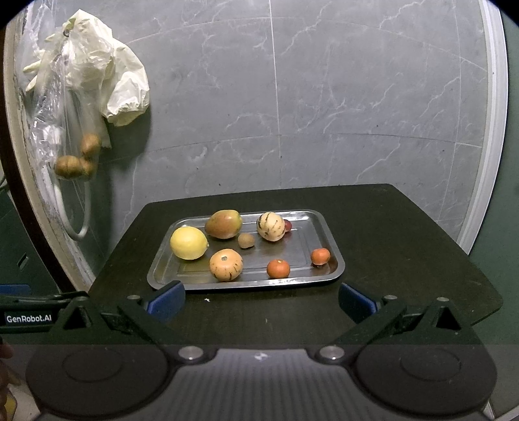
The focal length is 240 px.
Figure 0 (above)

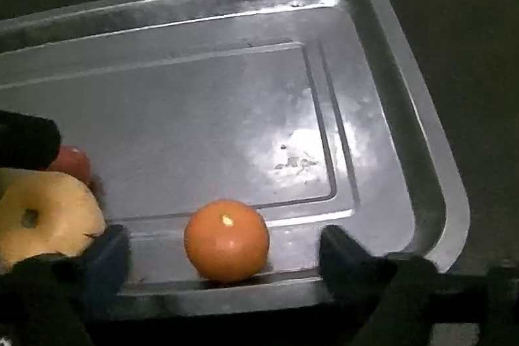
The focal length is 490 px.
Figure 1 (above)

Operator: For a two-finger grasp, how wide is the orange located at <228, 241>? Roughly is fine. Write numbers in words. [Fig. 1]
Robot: three centimetres
